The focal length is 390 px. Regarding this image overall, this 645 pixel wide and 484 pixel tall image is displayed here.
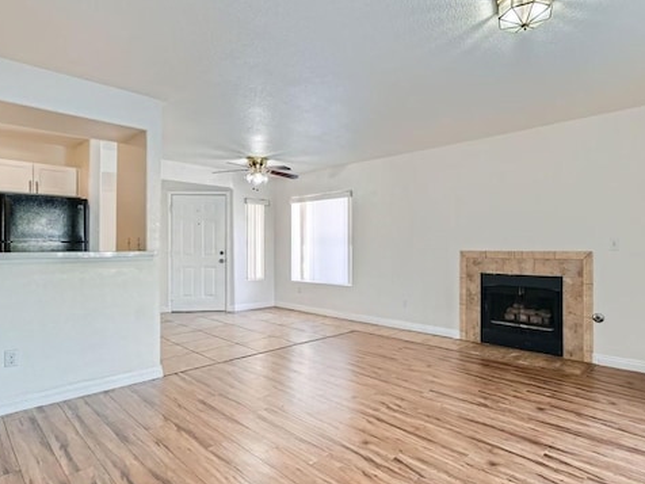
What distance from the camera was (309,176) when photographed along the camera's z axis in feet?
23.5

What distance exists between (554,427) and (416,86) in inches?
109

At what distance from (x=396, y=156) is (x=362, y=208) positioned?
3.26 ft

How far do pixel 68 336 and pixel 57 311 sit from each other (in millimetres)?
230

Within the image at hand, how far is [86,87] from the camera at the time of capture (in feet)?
10.9

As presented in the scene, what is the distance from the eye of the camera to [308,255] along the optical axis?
23.8 feet

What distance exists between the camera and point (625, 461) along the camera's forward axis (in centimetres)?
210

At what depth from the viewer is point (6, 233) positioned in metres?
4.56

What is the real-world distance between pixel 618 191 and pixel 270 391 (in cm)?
387

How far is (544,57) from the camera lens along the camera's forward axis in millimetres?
2658

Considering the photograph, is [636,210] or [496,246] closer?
[636,210]

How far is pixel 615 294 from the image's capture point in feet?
12.3

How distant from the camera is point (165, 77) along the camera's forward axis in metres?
3.21

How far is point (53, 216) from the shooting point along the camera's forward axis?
4882 millimetres

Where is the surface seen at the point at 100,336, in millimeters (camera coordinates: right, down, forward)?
(-1884, 814, 3472)

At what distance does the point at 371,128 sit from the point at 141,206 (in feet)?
8.32

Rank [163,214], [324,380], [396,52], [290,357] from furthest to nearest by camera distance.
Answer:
[163,214]
[290,357]
[324,380]
[396,52]

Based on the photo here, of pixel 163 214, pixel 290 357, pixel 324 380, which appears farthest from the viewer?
pixel 163 214

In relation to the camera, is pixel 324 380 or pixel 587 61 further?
pixel 324 380

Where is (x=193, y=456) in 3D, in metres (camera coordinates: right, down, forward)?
(-0.75, 1.26, 2.33)

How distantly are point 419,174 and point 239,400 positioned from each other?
3.82 meters

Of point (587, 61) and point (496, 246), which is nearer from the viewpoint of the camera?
point (587, 61)

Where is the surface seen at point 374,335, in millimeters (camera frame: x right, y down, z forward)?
(729, 1283, 5297)
